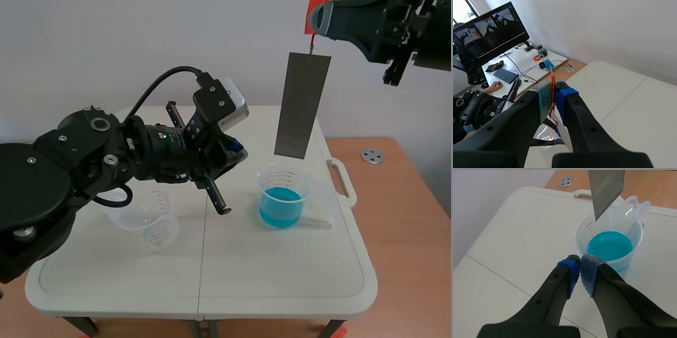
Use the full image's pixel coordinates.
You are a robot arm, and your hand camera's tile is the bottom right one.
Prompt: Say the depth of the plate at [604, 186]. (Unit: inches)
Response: It's roughly 4.6 in from the lens.

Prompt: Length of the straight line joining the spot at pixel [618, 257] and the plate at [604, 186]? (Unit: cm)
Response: Around 15.8 cm.

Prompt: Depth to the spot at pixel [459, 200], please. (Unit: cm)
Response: Its depth is about 47.5 cm.

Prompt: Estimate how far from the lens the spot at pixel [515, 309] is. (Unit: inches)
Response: Estimated at 11.3 in.

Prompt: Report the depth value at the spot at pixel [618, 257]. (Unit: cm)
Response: Approximately 24.9 cm.

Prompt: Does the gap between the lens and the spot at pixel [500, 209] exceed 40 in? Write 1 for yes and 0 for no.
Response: 0

